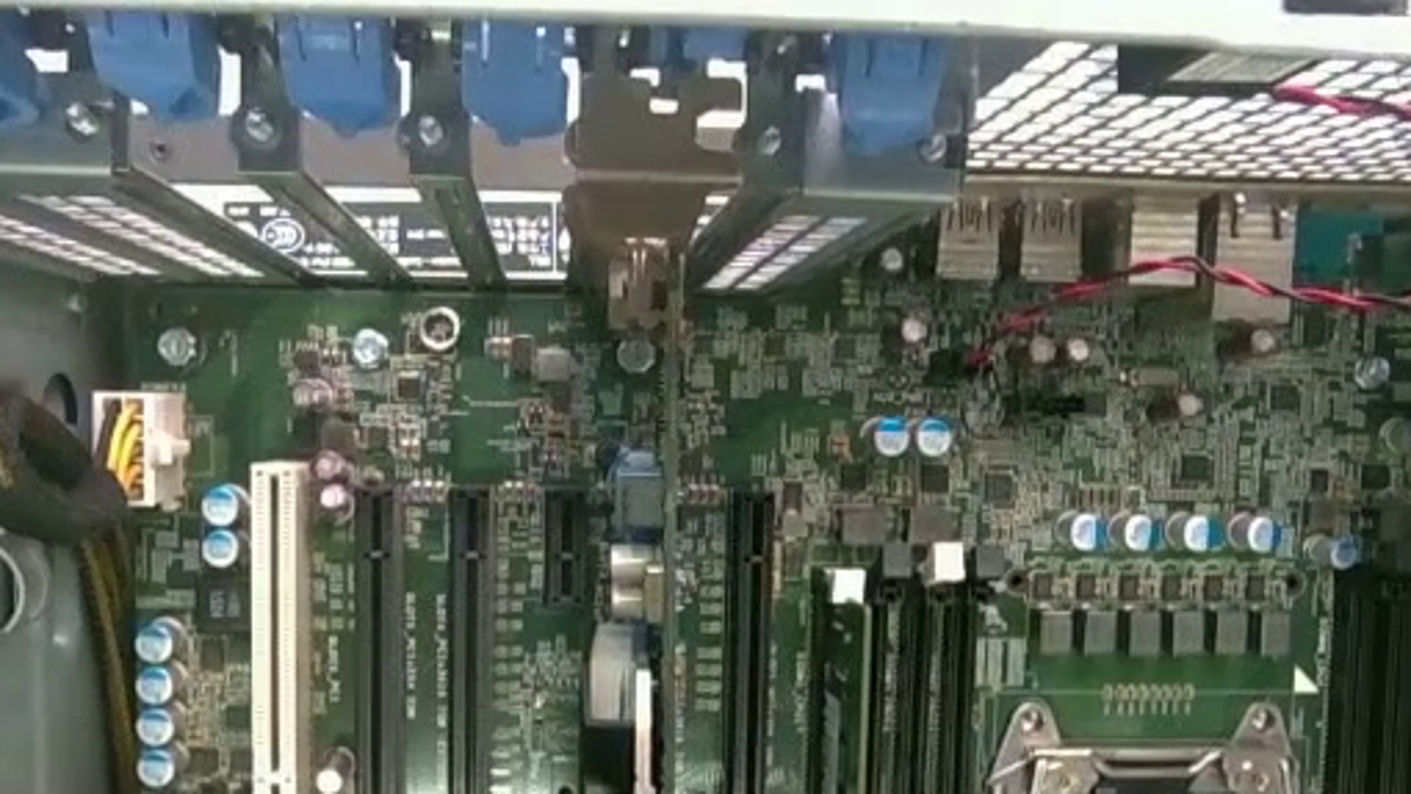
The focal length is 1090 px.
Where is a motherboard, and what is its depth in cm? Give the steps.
Position in the image: (969, 607)
Edge pixels: (138, 590), (1378, 669)
Apparent size = √((1378 − 138)² + (669 − 590)²) = 1243 px
True size ≈ 27.9 cm
Depth = focal length × true size / apparent size = 1090 × 27.9 / 1243 = 24.5 cm
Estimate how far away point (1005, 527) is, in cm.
24.3
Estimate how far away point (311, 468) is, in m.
0.23
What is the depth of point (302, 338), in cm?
23.4
